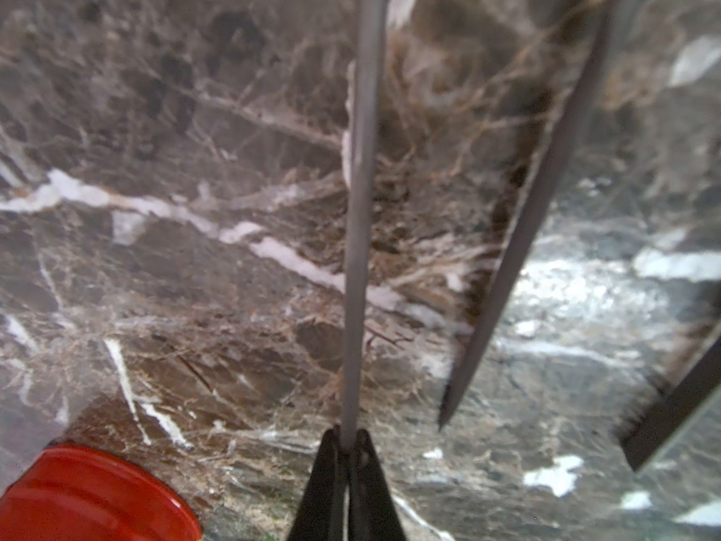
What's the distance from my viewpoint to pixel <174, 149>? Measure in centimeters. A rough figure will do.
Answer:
Roughly 7 centimeters.
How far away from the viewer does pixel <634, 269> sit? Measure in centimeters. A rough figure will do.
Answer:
Roughly 7 centimeters.
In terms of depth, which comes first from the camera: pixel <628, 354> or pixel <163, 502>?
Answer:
Pixel <628, 354>.
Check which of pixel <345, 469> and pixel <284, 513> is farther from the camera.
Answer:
Pixel <284, 513>.
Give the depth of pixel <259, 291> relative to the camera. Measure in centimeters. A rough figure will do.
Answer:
Roughly 8 centimeters.
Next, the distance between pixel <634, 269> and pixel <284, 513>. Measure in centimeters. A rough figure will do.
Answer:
Roughly 15 centimeters.
